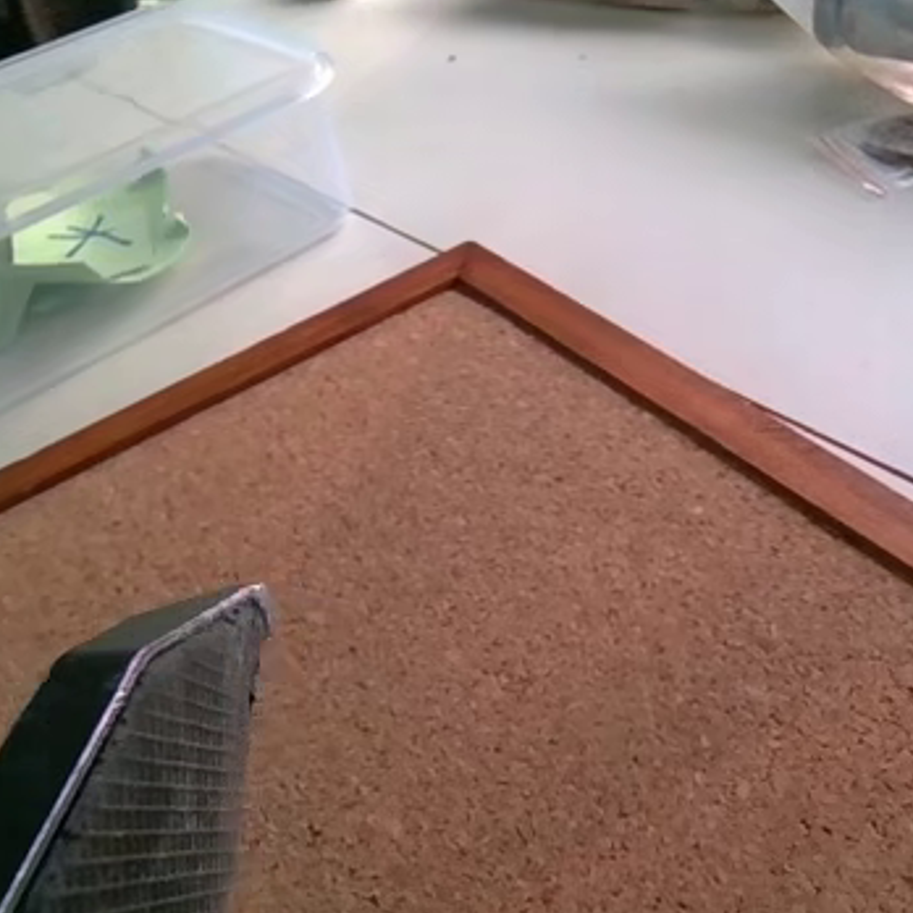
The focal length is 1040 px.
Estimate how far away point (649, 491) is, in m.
0.268
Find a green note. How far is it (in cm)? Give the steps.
Position in the image: (119, 240)
Edge pixels: (26, 278), (178, 213)
Size in pixels = sqrt((178 - 26)^2 + (278 - 213)^2) = 165 px
Physical size ≈ 6.2 cm
Distance = focal length * physical size / size in pixels = 1040 * 6.2 / 165 = 39.1 cm
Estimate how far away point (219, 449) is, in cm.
30.9
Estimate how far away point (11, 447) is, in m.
0.327
